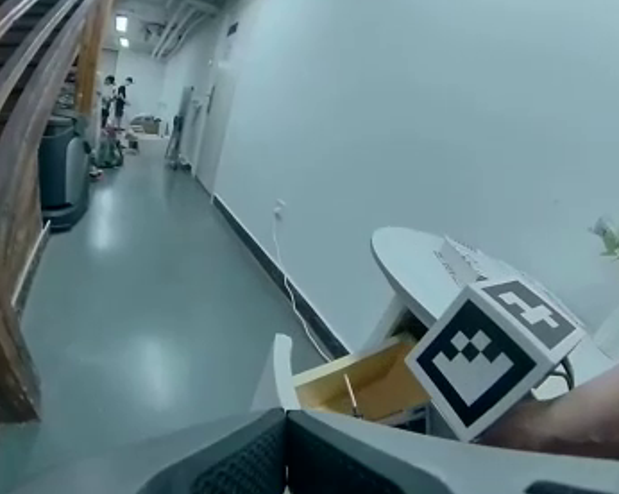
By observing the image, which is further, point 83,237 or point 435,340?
point 83,237

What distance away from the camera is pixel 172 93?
372.5cm

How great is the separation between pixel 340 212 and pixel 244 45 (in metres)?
2.142

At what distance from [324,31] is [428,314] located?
1676mm

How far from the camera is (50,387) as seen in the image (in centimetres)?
57.1

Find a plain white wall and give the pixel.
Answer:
(457, 95)

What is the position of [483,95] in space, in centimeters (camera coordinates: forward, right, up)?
(74.0, 54.9, 48.3)

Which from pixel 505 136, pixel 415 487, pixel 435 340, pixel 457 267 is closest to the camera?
pixel 415 487

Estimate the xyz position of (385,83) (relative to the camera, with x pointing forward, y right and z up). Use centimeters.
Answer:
(104.3, 32.1, 68.0)

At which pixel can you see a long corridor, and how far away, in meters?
(144, 183), 2.560 meters

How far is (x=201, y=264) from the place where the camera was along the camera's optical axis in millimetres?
1565

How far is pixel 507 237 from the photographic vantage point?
694 millimetres

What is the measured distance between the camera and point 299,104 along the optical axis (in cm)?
151.0

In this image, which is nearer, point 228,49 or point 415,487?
point 415,487

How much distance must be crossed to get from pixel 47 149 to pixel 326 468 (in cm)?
187.3

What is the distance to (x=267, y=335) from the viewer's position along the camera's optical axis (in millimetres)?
1197

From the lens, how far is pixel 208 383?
33.71 inches

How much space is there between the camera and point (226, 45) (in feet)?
8.561

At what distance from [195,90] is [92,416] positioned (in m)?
3.833
